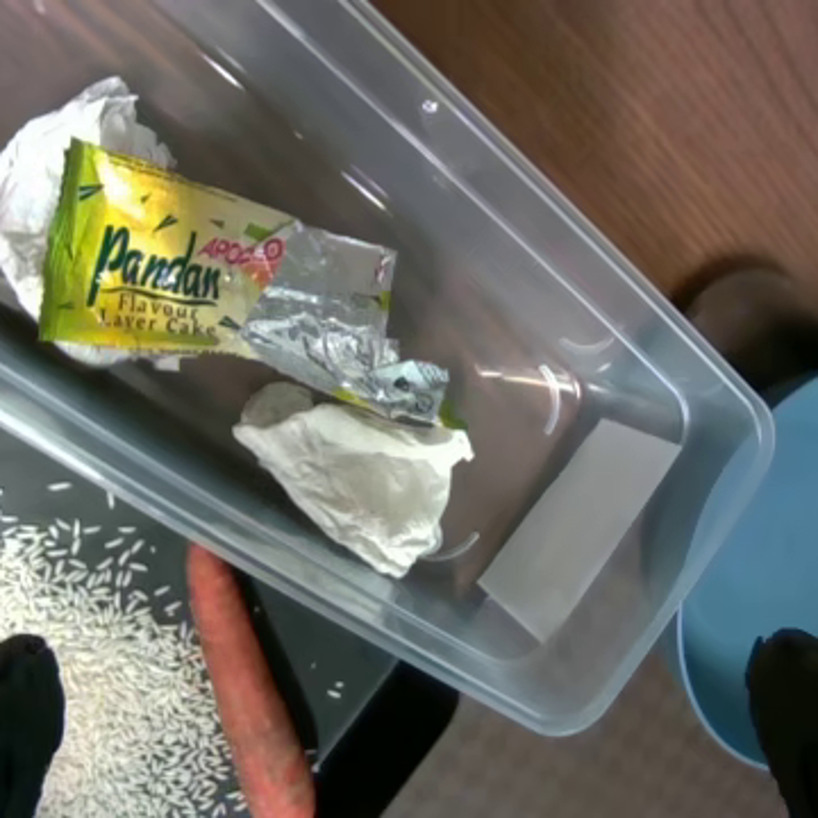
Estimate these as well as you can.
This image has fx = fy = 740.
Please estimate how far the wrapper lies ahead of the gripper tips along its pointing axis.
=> 15.3 centimeters.
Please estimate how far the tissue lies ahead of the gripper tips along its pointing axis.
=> 15.6 centimeters.
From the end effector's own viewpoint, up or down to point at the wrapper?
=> Up.
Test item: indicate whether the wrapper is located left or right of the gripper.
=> Left.
